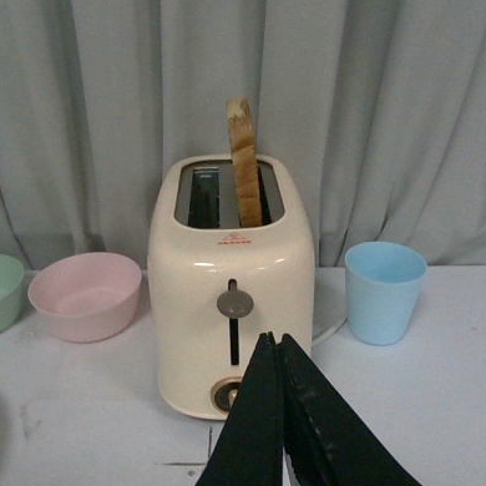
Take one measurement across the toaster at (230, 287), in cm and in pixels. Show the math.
Actual size ≈ 12.2 cm
Edge pixels: (150, 287), (313, 287)
Size in pixels = 313 − 150 = 163 px
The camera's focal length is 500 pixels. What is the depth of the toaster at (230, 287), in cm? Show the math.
Depth = focal length × actual size / size in pixels = 500 × 12.2 / 163 = 37.4 cm
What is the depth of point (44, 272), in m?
0.55
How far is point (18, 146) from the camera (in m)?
0.54
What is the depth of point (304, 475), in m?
0.07
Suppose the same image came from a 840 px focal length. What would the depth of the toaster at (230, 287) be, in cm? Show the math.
Depth = focal length × actual size / size in pixels = 840 × 12.2 / 163 = 62.9 cm
